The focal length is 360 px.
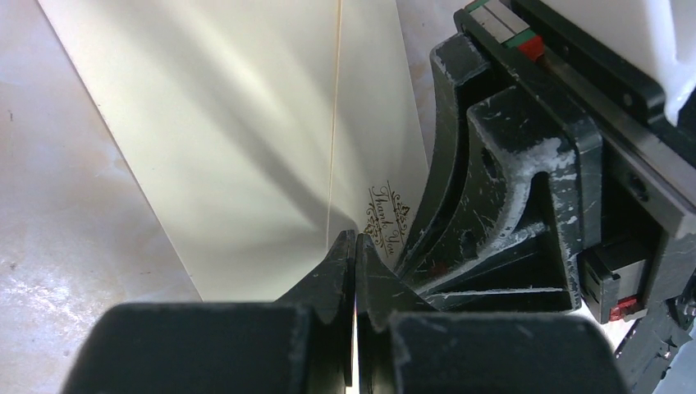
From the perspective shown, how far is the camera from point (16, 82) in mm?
93

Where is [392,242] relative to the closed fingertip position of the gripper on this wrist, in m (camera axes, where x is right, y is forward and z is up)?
(0.018, 0.017, -0.002)

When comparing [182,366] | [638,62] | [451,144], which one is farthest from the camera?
[451,144]

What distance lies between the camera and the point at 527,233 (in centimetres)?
9.4

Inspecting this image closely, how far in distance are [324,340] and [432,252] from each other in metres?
0.085

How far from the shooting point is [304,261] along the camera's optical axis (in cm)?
14.7

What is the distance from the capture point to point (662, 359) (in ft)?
1.221

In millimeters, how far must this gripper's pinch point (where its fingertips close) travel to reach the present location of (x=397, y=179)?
35

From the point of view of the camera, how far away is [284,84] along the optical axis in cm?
12.6

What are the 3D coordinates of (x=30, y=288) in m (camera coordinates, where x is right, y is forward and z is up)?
(-0.096, 0.104, -0.027)

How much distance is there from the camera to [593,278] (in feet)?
0.326

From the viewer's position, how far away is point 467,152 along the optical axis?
10.1 centimetres

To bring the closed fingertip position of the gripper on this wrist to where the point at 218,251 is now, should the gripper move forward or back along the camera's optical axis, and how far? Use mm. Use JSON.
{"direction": "back", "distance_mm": 21}

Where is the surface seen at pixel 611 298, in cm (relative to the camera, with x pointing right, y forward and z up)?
(7.6, 10.4, -3.0)

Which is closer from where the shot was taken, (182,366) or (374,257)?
(182,366)

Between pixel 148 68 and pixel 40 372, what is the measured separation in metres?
0.101

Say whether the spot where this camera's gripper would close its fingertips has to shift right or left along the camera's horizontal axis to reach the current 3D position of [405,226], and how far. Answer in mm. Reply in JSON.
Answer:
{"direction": "right", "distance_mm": 25}

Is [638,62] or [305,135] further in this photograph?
[305,135]

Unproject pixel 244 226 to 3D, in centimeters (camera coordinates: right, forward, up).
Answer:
(-4.0, 13.1, -1.1)

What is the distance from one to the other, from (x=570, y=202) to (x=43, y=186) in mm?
138

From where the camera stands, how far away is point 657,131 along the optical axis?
0.204 feet

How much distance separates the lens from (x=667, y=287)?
0.097m

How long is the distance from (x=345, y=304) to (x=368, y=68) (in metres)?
0.097

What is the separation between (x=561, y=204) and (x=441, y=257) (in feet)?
0.156

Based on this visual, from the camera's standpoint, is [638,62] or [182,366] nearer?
[182,366]

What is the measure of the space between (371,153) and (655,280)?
10.1cm

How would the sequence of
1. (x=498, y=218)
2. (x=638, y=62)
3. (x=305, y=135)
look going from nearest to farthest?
(x=638, y=62) < (x=498, y=218) < (x=305, y=135)
